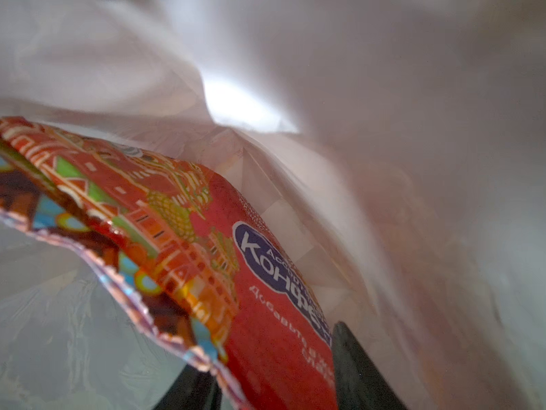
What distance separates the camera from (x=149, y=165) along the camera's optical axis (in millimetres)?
96

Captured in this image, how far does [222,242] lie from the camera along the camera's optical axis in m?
0.095

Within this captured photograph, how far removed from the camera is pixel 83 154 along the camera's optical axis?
0.246ft

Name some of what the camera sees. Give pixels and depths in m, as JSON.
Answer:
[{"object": "large red packet", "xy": [208, 220], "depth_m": 0.100}]

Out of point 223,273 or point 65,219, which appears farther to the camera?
point 223,273

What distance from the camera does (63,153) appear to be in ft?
0.229

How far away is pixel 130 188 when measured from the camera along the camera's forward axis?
0.256ft

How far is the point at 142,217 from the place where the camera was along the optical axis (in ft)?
0.239

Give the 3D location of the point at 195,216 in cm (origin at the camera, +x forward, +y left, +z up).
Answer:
(9.4, 3.1, -0.4)

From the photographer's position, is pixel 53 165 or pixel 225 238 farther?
pixel 225 238

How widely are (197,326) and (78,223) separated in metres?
0.040

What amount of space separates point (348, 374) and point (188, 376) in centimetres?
5.0

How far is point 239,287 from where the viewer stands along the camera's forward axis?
83 mm

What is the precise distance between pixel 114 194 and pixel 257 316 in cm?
5.8

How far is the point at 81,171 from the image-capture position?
0.226ft

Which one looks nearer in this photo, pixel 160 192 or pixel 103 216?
pixel 103 216

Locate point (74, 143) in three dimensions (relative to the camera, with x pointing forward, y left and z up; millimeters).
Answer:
(78, 65, 19)

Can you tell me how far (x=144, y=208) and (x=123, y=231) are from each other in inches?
0.47
